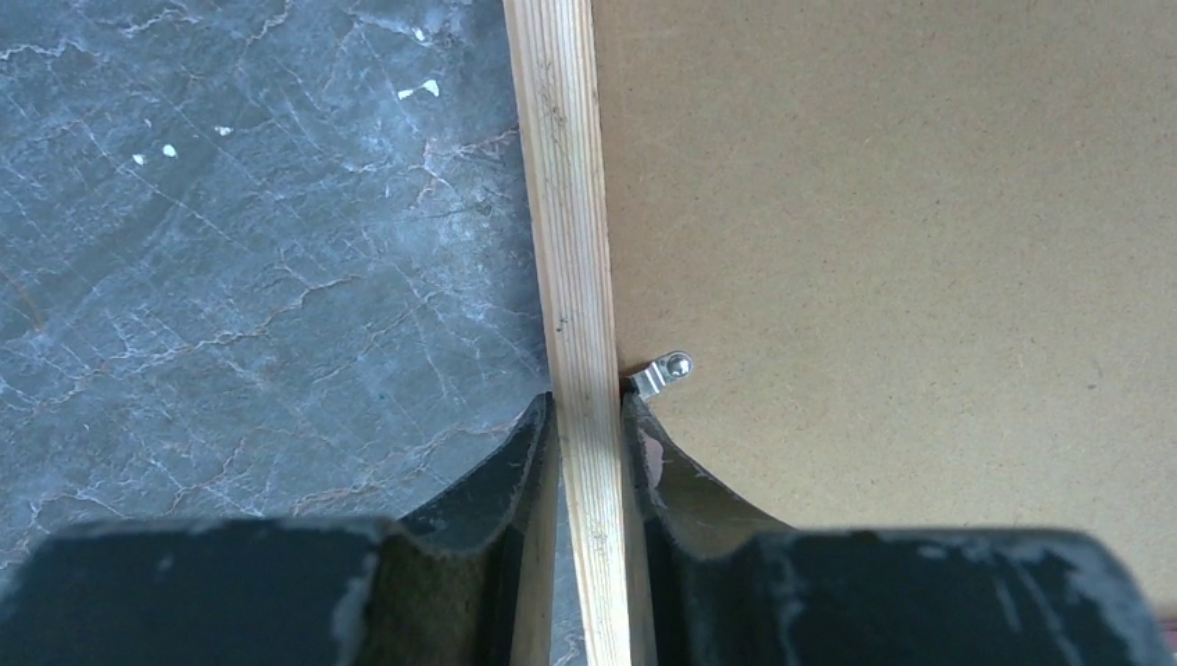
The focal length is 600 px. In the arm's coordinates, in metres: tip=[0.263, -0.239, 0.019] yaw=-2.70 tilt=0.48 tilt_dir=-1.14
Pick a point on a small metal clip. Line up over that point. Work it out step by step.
Small metal clip: at (672, 366)
Going straight down, the gripper lands at: (590, 387)
Gap right in the image ≈ 0.021 m
Gap up in the image ≈ 0.007 m
Image right, in the arm's axes = (cos(yaw), sin(yaw)) = (cos(-2.70), sin(-2.70)) = (-0.904, -0.427)
Image up, in the arm's axes = (-sin(yaw), cos(yaw)) = (0.427, -0.904)
Move = gap right · image right + gap up · image up = 0.021 · (-0.904, -0.427) + 0.007 · (0.427, -0.904) = (-0.016, -0.015) m
Target = tip + move = (0.263, -0.239) + (-0.016, -0.015) = (0.247, -0.254) m
Distance to move = √((-0.016)² + (-0.015)²) = 0.022 m
Lined up before moving (within 0.02 m)? 0.022 ≥ 0.02, so no
